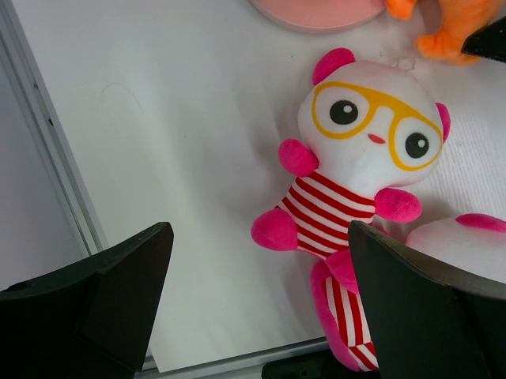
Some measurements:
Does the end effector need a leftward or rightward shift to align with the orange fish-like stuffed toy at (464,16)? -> Right.
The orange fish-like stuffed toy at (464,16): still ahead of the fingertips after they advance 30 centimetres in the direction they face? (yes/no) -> No.
